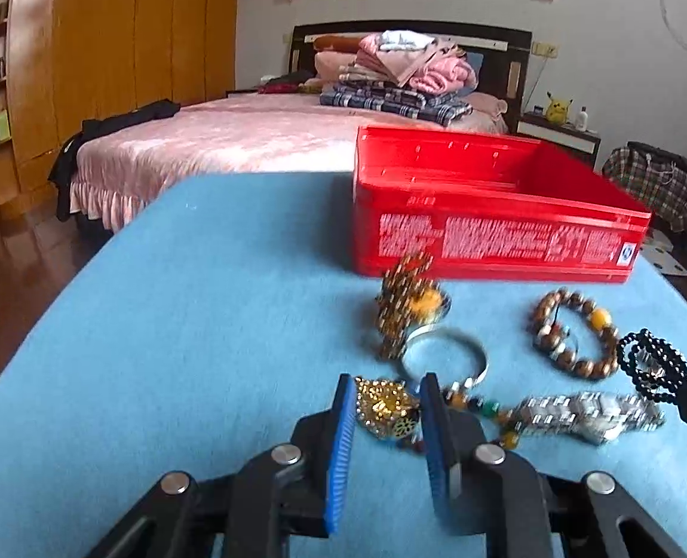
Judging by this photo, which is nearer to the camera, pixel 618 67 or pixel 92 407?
pixel 92 407

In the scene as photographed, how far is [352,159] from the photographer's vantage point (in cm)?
86.7

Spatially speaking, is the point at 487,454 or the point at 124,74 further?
the point at 124,74

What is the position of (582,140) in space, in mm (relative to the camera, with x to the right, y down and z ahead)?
(1250, -773, 1565)

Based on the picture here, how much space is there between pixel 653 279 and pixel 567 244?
13.6cm

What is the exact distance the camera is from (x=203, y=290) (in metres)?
0.25

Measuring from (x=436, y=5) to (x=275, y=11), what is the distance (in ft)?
5.17

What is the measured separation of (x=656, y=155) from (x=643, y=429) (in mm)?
2206

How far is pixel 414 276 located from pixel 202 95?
3.72m

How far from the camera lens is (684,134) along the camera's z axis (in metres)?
1.39

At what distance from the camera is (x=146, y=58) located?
243.6 cm

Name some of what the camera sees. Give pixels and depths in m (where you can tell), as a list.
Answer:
- silver bangle [446,357]
- wooden bead bracelet [574,333]
- amber stone [428,306]: 0.221 m
- blue cloth table [195,324]: 0.219 m
- open red box [497,232]: 0.234 m
- silver watch [595,411]: 0.142 m

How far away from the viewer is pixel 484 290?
246 millimetres

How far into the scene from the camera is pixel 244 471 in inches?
2.82

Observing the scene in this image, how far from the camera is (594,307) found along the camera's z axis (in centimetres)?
21.2

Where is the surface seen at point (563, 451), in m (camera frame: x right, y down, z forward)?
(0.101, 0.081, 0.136)

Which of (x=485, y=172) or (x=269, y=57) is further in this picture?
(x=269, y=57)

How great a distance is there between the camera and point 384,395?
0.402ft
